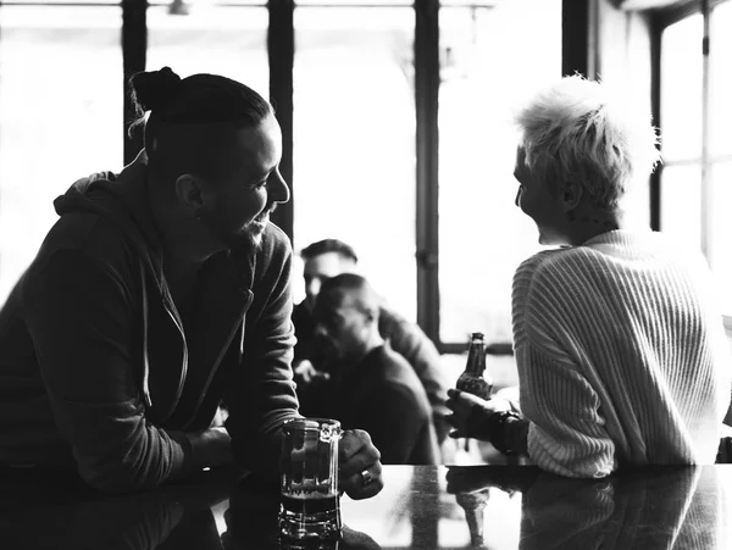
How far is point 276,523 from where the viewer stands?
1.04 meters

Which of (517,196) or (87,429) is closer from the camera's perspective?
(87,429)

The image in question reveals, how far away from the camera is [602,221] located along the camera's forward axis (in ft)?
5.10

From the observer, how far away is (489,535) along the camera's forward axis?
3.26 ft

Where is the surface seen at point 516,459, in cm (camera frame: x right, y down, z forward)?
(40, 49, 253)

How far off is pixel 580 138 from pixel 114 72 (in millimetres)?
3914

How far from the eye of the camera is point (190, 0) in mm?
5023

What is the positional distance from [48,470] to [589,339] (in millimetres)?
771

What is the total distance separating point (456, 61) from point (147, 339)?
406 cm

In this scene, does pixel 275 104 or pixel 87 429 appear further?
pixel 275 104

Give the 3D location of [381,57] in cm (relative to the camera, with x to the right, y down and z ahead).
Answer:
(8, -116, 511)

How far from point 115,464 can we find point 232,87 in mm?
504

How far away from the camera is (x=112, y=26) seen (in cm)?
497

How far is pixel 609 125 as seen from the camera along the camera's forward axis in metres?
1.51

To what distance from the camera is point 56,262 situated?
1197mm

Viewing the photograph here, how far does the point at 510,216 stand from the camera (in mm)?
5230

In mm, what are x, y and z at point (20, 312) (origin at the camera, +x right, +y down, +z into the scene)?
(-461, 50, 1273)

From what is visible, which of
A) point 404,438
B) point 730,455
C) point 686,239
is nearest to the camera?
point 730,455

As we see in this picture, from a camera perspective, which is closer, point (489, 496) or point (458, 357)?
point (489, 496)

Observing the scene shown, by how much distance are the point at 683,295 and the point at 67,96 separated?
429 centimetres

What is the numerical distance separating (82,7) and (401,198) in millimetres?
1968

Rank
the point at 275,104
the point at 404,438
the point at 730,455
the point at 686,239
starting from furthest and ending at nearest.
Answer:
the point at 275,104 → the point at 686,239 → the point at 404,438 → the point at 730,455

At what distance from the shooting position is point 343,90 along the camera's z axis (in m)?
5.12
